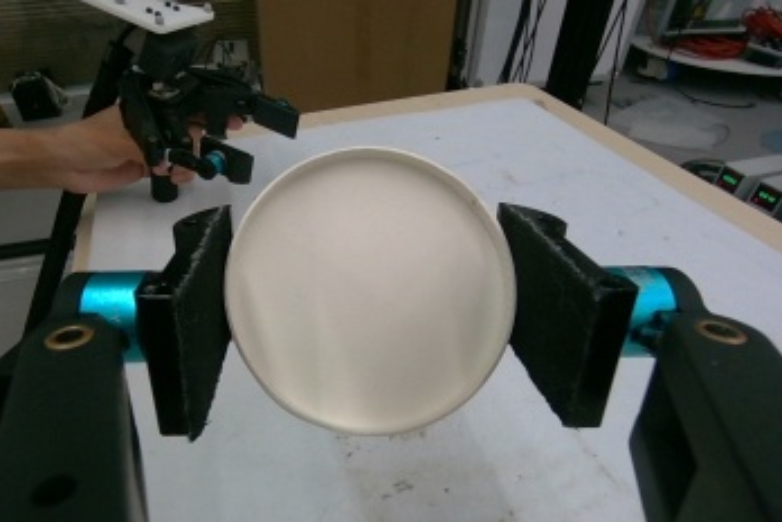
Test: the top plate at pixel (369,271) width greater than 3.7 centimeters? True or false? true
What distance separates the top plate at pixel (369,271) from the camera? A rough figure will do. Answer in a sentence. Along the camera's viewing axis, the top plate at pixel (369,271) is 9 centimeters out.
